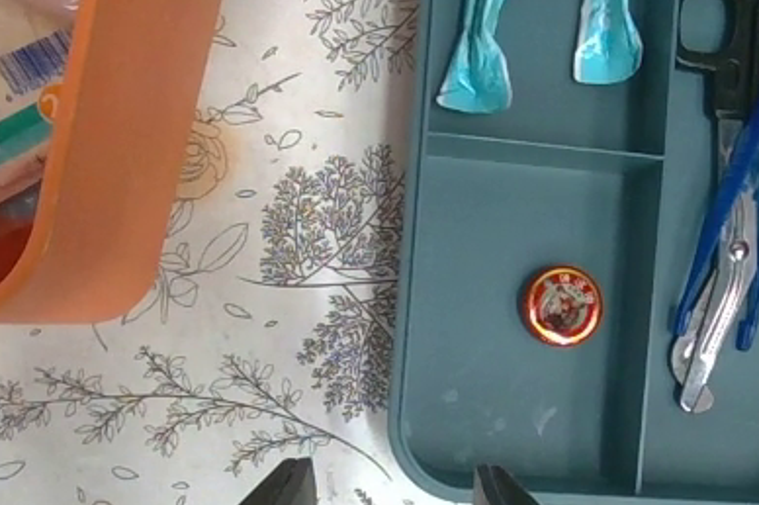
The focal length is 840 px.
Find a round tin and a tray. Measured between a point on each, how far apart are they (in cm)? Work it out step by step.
Round tin: at (562, 294), depth ≈ 27.0 cm
Tray: at (568, 179), depth ≈ 27.6 cm
Offset across the image ≈ 3.9 cm
Depth offset = 27.6 − 27.0 = 0.6 cm
Straight-line distance = √(offset across the image² + depth offset²) = √(3.9² + 0.6²) = 3.9 cm
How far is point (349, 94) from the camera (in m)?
0.269
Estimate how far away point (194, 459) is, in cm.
26.8
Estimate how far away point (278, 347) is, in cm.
27.0
